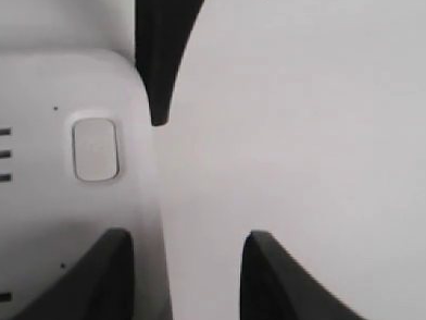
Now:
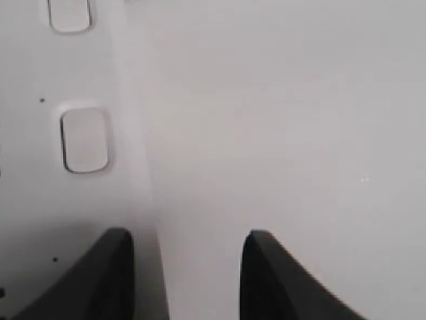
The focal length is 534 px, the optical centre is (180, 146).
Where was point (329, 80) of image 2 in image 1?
[351, 234]
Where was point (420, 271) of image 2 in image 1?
out of view
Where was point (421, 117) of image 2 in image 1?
out of view
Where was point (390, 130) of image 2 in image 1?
[414, 291]
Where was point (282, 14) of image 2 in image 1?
[301, 160]
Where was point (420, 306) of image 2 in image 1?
out of view
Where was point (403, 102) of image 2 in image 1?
out of view
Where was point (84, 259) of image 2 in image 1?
on the gripper
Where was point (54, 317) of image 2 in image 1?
on the gripper
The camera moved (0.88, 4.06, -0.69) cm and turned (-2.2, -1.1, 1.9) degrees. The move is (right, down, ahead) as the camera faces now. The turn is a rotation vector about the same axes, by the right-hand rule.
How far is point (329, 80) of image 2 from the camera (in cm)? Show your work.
Match in image 1: (351, 234)
Lens distortion: small
Corrected for the turn = (351, 234) rotated by (2.2, 1.1, -1.9) degrees = (364, 208)
Parallax in y = 208 - 80 = 128 px
Pixels from centre = 208 - 146 = 62 px
Depth = (focal length · move down - pixels from centre · move ahead) / parallax = (534 · 4.06 - 62 · (-0.69)) / 128 = (2168.04 - (-42.78)) / 128 = 2210.82 / 128 = 17.3 cm
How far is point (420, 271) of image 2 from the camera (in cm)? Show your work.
Match in image 1: out of view, so can't triangulate
Estimated depth ≈ 15.8 cm
